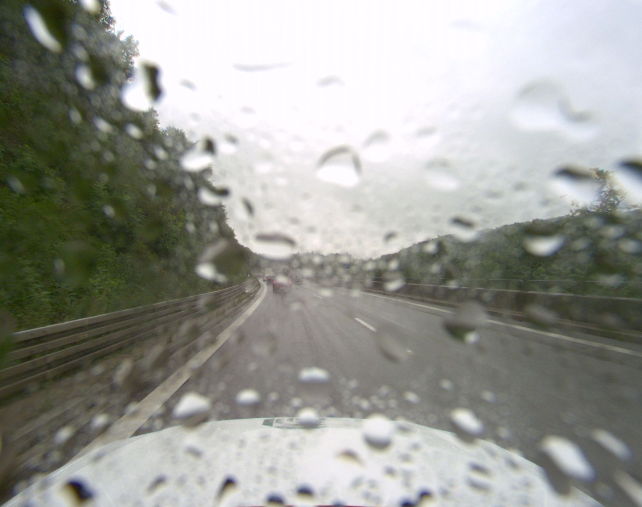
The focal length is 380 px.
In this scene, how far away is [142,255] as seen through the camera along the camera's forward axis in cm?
1432

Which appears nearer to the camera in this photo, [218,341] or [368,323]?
[218,341]

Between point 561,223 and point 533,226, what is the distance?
5.16 feet

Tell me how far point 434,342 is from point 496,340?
57.8 inches

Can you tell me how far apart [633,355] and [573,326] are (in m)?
3.18

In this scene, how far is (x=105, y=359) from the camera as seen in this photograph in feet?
19.5

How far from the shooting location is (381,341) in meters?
8.75

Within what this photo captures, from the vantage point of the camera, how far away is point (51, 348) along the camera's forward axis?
4550mm

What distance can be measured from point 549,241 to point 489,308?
1046 centimetres

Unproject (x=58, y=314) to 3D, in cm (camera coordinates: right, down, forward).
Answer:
(-444, 101, 604)

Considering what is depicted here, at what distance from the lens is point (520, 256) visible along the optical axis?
986 inches

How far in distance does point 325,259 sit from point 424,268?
12.1 m

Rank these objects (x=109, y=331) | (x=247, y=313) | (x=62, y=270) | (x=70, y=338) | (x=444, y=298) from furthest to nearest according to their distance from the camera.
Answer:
(x=444, y=298) > (x=247, y=313) > (x=62, y=270) > (x=109, y=331) > (x=70, y=338)

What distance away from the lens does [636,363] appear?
6.68 m

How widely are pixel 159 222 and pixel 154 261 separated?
4376 millimetres

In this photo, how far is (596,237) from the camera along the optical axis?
79.2 ft

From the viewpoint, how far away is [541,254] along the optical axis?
24.9 meters

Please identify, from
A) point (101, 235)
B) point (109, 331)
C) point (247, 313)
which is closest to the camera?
point (109, 331)

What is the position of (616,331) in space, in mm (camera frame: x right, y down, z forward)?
(6515, 1750, 9129)

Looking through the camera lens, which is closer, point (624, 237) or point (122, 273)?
point (122, 273)

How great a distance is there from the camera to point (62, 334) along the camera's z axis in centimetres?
476

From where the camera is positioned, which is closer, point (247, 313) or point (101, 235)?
point (101, 235)

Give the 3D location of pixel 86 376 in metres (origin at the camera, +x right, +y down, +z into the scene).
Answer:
(-3.36, 1.72, 5.11)
